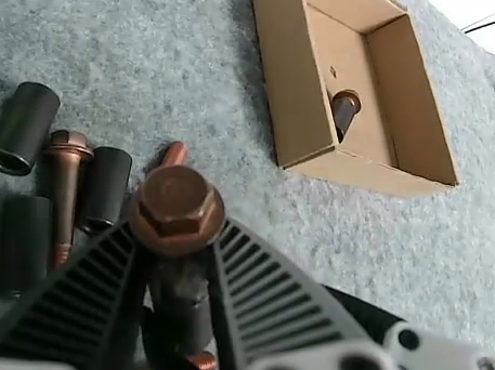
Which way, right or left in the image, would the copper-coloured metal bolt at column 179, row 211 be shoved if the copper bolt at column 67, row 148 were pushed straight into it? Right
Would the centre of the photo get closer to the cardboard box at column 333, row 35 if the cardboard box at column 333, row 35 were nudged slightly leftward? Yes
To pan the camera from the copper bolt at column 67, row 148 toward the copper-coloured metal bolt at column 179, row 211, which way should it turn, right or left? Right
